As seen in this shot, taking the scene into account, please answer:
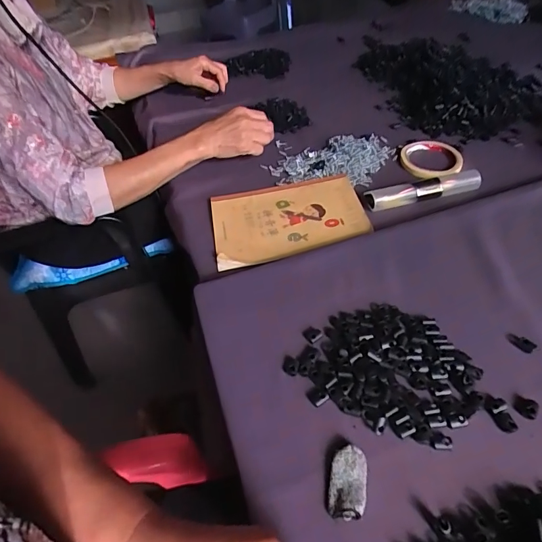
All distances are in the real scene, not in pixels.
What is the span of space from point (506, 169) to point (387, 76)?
38.1 cm

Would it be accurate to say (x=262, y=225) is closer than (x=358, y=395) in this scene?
No

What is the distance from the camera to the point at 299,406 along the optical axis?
1.198ft

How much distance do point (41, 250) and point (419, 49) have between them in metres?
0.89

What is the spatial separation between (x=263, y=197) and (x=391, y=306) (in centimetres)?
27.5

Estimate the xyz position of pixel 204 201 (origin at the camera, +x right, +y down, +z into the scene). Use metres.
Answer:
(-0.103, -0.108, 0.629)

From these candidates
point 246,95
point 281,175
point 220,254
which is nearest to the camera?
point 220,254

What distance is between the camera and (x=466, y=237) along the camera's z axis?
476 millimetres

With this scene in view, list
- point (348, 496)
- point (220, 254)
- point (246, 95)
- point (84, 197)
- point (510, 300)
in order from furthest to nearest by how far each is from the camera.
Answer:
point (246, 95) > point (84, 197) > point (220, 254) > point (510, 300) > point (348, 496)

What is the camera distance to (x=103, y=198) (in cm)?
60.0

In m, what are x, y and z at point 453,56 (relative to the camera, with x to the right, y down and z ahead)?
(0.376, -0.441, 0.829)

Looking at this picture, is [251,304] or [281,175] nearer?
[251,304]

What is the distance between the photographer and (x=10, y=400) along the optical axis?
11.65 inches

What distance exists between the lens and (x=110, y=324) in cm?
109.3

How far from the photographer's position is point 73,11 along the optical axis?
5.680ft

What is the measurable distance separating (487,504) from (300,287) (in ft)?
0.83

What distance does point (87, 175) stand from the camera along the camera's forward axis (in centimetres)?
59.7

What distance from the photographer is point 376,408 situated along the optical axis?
349 mm

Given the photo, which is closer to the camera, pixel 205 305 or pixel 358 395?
pixel 358 395

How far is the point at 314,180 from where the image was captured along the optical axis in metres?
0.63

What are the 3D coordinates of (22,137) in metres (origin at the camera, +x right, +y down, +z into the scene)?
(-0.347, -0.187, 0.563)

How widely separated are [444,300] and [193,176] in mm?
459

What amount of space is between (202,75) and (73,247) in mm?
449
